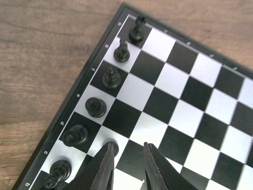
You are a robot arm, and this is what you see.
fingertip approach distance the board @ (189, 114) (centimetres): 7.5
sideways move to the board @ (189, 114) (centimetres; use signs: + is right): 6.8
